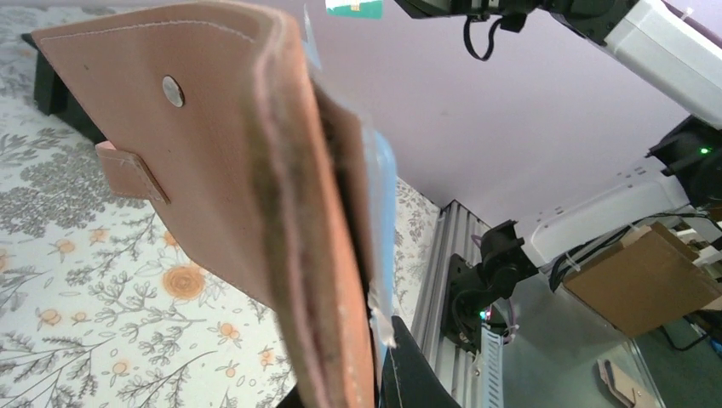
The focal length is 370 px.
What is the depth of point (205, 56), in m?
0.076
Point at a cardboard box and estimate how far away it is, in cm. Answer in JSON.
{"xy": [640, 284], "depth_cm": 83.5}
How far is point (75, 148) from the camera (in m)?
0.405
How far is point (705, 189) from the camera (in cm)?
40.5
